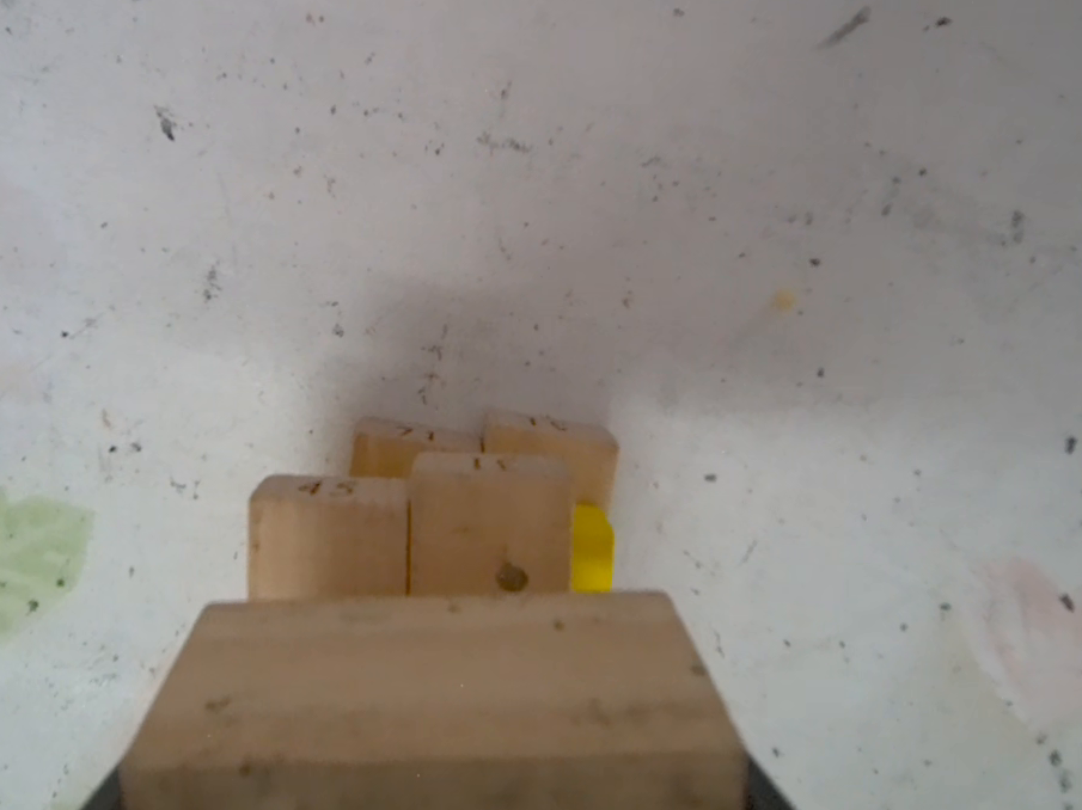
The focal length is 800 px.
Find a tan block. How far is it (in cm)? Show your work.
Location: (433, 792)
Edge pixels: (123, 799), (743, 799)
Span in pixels = 743 − 123 = 620 px
True span ≈ 6.0 cm
Distance from the camera = focal length × true span / span in pixels = 800 × 6.0 / 620 = 7.7 cm
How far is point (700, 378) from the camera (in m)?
0.162
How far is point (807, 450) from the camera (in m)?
0.162
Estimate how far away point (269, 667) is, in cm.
9.1
